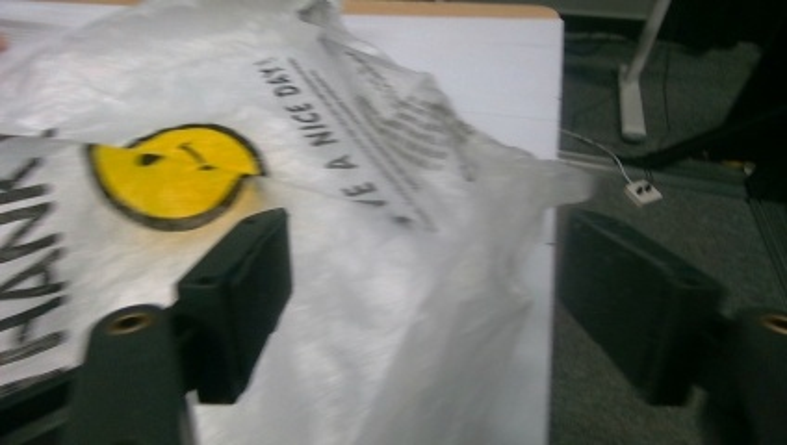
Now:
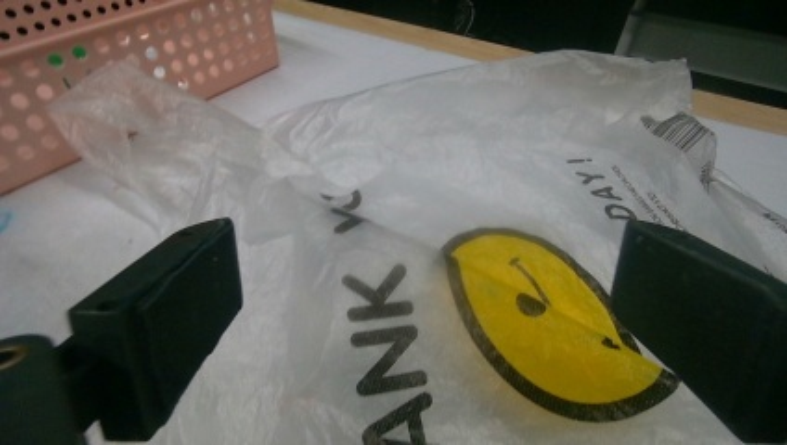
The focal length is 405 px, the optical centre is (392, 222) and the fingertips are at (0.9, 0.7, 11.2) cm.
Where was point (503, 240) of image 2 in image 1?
[181, 132]
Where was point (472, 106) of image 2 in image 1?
[169, 35]
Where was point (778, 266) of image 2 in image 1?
[378, 109]
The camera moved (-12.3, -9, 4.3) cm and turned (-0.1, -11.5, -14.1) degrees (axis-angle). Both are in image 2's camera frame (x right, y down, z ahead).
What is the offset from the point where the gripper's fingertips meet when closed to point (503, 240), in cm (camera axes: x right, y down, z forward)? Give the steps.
In image 1: (181, 132)
Lens distortion: small
Corrected for the turn = (181, 132) rotated by (0.1, 11.5, 14.1) degrees = (300, 102)
Shift in x = 300 - 503 = -203 px
Pixels from centre = 300 - 392 = -92 px
Depth = (focal length × move right - pixels from centre × move ahead) / shift = (405 × (-12.3) - (-92) × 4.3) / (-203) = (-4981.5 - (-395.6)) / (-203) = -4585.9 / (-203) = 22.6 cm
Right of the camera = (x - centre x) × depth / focal length = (503 - 392) × 22.6 / 405 = 6.2 cm
Down from the camera = (y - centre y) × depth / focal length = (240 - 222) × 22.6 / 405 = 1.0 cm
Offset = (right, down, depth) - fingertips = (6.2, 1.0, 22.6) - (0.9, 0.7, 11.2) = (5.3, 0.3, 11.4) cm
Would the fingertips close on that exact spot? no
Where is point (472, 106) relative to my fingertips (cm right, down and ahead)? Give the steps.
In image 1: (169, 35)
Lens distortion: small
Corrected for the turn = (169, 35) rotated by (0.1, 11.5, 14.1) degrees = (312, 12)
Shift in x = 312 - 472 = -160 px
Pixels from centre = 312 - 392 = -80 px
Depth = (focal length × move right - pixels from centre × move ahead) / shift = (405 × (-12.3) - (-80) × 4.3) / (-160) = (-4981.5 - (-344)) / (-160) = -4637.5 / (-160) = 29.0 cm
Right of the camera = (x - centre x) × depth / focal length = (472 - 392) × 29.0 / 405 = 5.7 cm
Down from the camera = (y - centre y) × depth / focal length = (106 - 222) × 29.0 / 405 = -8.3 cm
Offset = (right, down, depth) - fingertips = (5.7, -8.3, 29.0) - (0.9, 0.7, 11.2) = (4.8, -9.0, 17.8) cm
Would the fingertips close on that exact spot? no
